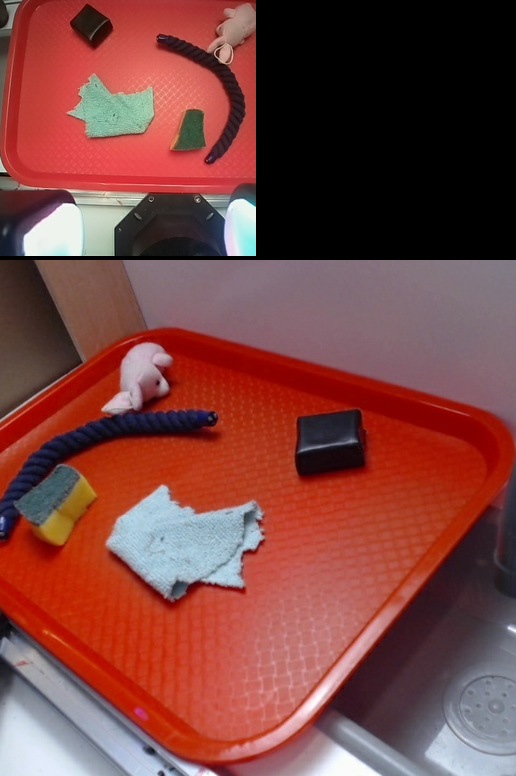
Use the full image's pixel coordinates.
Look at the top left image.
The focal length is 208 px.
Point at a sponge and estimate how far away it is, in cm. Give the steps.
Location: (190, 131)
Endpoints: (186, 110), (188, 150)
Apparent span = sqrt((188 - 186)^2 + (150 - 110)^2) = 40 px
Actual span: about 5.1 cm
Distance = focal length * actual span / apparent span = 208 * 5.1 / 40 = 26.5 cm
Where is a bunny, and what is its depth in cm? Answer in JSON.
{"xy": [235, 30], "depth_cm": 28.1}
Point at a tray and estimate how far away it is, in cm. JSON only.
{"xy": [143, 166], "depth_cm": 28.9}
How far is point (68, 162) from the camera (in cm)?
29.4
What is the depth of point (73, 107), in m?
0.302
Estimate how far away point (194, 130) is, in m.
0.266
